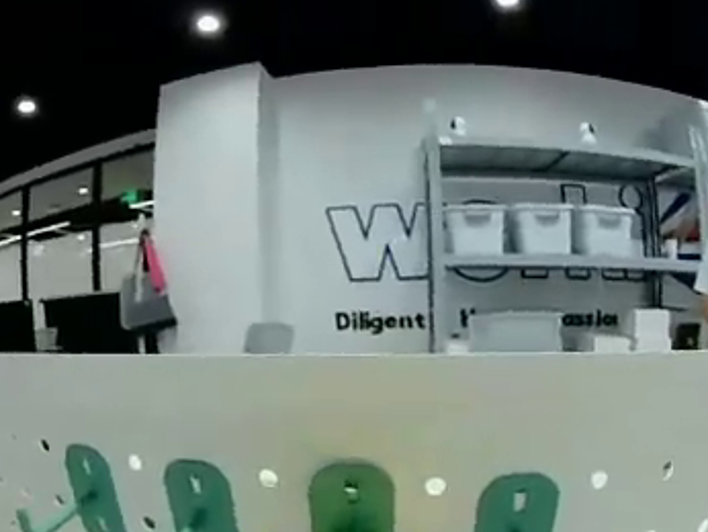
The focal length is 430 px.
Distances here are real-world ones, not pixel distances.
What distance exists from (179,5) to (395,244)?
80.06 inches

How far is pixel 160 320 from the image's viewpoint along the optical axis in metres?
2.305

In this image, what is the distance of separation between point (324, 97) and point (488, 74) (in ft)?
3.493

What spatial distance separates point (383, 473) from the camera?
113mm

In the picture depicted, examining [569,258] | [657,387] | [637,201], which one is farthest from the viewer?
[637,201]

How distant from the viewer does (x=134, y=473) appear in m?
0.126

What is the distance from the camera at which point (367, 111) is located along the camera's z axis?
262.9 cm

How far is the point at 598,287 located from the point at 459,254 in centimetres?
111.5

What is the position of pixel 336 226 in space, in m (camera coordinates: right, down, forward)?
(-0.104, -0.242, 2.611)

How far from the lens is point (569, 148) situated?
74.71 inches

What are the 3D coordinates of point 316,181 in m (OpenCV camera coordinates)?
(-0.230, -0.530, 2.643)

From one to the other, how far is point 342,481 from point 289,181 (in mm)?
2650

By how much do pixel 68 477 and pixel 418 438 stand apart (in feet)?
0.461

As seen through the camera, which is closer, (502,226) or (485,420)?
(485,420)

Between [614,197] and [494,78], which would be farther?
[494,78]

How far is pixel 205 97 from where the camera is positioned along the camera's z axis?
2.501 m

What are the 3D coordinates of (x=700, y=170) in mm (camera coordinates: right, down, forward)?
(1811, -605, 1715)

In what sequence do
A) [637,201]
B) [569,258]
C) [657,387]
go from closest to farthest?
[657,387], [569,258], [637,201]

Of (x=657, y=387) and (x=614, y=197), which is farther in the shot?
(x=614, y=197)

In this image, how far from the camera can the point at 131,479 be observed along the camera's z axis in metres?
0.126

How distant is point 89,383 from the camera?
0.129 m

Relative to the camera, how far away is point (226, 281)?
2407 mm

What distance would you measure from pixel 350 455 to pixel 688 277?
3.012 meters
